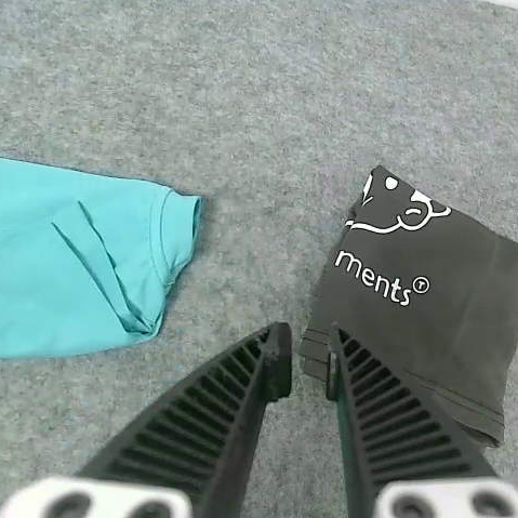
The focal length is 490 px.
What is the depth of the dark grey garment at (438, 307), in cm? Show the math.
Actual size: about 15.1 cm
Opposite edges: (326, 263), (517, 339)
Size in the image = sqrt((517 - 326)^2 + (339 - 263)^2) = 206 px
Distance from the camera = focal length * actual size / size in the image = 490 * 15.1 / 206 = 35.9 cm
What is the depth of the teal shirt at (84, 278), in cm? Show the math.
Actual size: about 12.5 cm
Opposite edges: (84, 173), (84, 353)
Size in the image = 353 - 173 = 180 px
Distance from the camera = focal length * actual size / size in the image = 490 * 12.5 / 180 = 34.0 cm
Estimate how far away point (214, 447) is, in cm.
8.8
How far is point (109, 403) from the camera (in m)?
0.301
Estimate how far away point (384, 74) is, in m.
0.441
